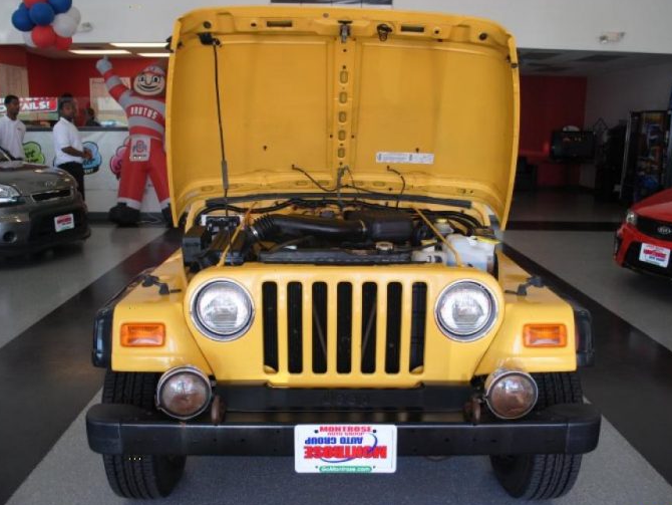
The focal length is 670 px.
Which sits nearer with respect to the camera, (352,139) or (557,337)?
(557,337)

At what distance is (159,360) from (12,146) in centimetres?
783

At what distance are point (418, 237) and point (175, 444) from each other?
152 centimetres

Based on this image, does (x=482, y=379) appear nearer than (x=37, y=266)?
Yes

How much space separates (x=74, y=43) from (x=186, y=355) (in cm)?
936

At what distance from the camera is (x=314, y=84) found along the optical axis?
368 centimetres

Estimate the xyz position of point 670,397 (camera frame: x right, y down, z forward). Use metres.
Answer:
(1.97, 0.85, 3.97)

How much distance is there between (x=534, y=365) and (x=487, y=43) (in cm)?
181

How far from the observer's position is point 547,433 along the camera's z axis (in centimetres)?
227

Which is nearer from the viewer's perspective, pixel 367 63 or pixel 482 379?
pixel 482 379

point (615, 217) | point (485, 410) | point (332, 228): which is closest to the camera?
point (485, 410)

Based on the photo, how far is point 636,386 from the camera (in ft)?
13.5

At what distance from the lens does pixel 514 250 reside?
857cm

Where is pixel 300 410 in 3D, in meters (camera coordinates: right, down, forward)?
(-0.13, 0.56, 2.40)

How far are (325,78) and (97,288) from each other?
3684 mm

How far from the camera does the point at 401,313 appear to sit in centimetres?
242

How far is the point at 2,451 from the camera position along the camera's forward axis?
323 centimetres

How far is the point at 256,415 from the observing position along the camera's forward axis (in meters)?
2.36

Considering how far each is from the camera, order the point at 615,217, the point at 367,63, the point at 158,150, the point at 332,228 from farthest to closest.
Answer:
1. the point at 615,217
2. the point at 158,150
3. the point at 367,63
4. the point at 332,228

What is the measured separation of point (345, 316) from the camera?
2450mm

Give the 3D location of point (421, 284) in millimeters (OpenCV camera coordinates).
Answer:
(311, 116, 2434)

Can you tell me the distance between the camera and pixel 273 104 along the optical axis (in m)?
3.73

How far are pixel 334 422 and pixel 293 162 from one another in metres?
1.95
